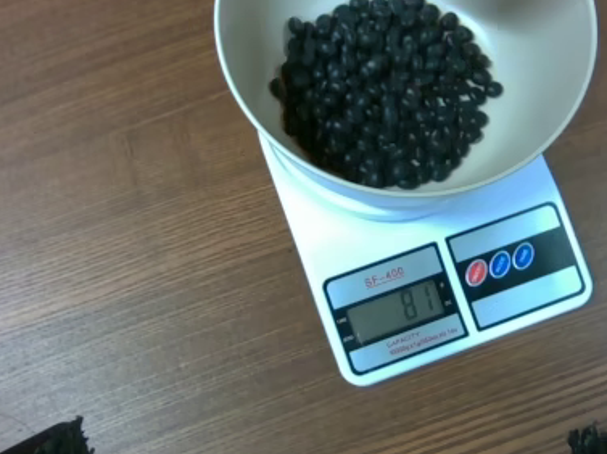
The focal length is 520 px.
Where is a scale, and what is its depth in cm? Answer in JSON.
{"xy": [445, 276], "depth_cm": 29.2}
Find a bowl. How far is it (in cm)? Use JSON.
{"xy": [530, 16], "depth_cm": 26.5}
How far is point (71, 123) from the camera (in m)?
0.323
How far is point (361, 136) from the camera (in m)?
0.274
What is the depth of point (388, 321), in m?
0.288
